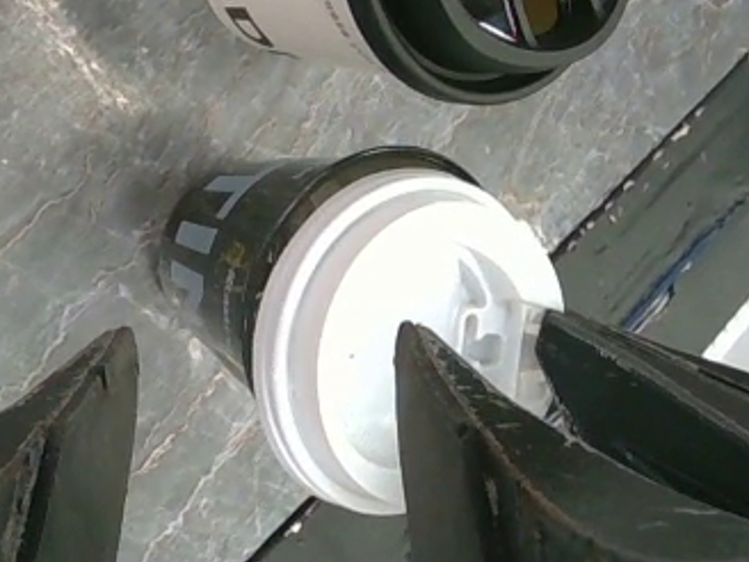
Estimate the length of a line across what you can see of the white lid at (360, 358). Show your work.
Physical size ~ 8.5 cm
Edge pixels: (268, 434), (527, 224)
Apparent size = sqrt((527 - 268)**2 + (434 - 224)**2) = 333 px
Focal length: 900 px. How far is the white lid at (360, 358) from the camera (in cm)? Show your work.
Distance from the camera = focal length * physical size / apparent size = 900 * 8.5 / 333 = 23.0 cm
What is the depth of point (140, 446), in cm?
31.8
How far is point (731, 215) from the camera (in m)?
0.46
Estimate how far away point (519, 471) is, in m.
0.09
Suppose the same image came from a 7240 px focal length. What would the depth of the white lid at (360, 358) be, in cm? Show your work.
Distance from the camera = focal length * physical size / apparent size = 7240 * 8.5 / 333 = 184.8 cm
